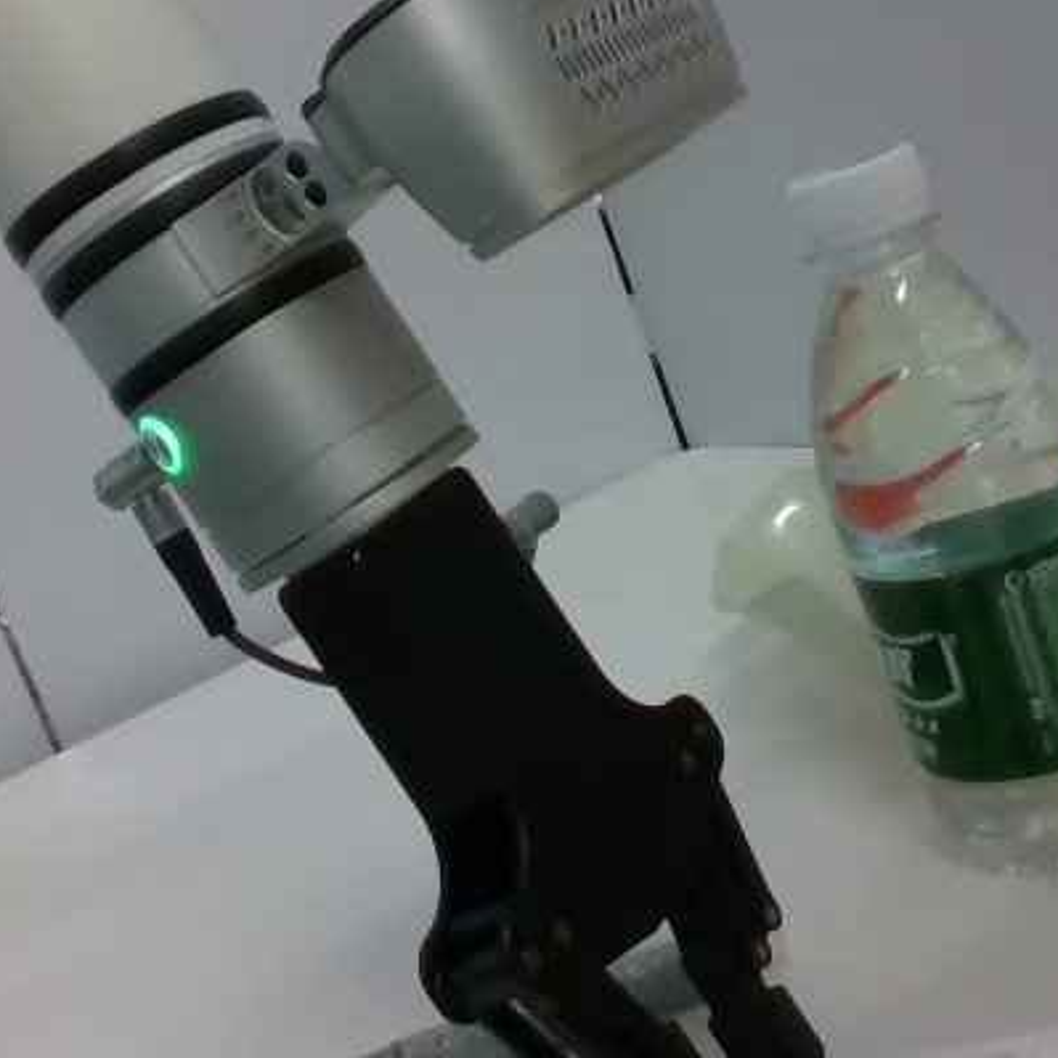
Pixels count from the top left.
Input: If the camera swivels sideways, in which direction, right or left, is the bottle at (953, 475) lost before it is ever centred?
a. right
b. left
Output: b. left
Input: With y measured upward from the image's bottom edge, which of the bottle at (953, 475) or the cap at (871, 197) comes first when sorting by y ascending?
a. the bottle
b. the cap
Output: a. the bottle
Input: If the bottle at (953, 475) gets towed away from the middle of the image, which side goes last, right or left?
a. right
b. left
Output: b. left
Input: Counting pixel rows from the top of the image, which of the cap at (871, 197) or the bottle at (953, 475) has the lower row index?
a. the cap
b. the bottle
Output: a. the cap
